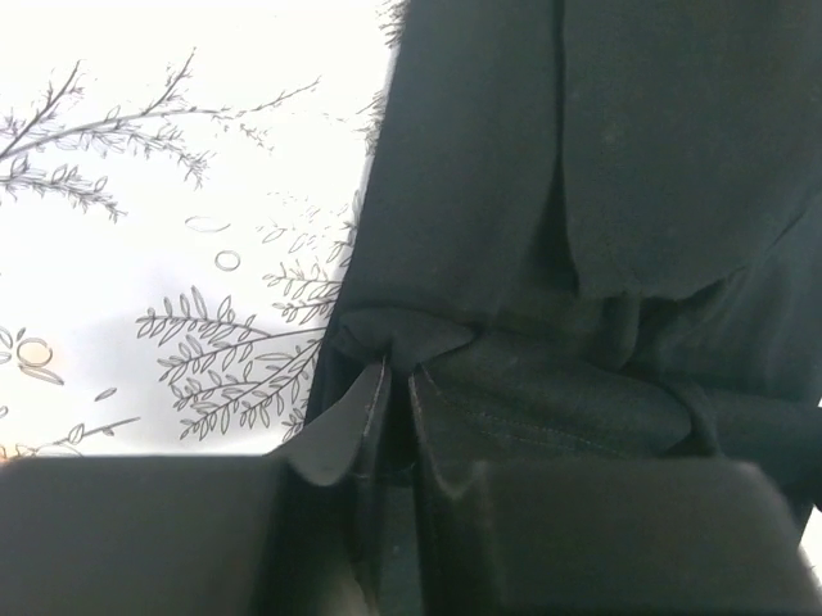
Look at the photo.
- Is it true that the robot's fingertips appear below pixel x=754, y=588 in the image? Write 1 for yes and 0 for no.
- 0
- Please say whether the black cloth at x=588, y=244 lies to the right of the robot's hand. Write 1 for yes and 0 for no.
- 1
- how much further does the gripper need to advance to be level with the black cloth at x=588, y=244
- 0.046 m
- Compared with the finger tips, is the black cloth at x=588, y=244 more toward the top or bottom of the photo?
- top
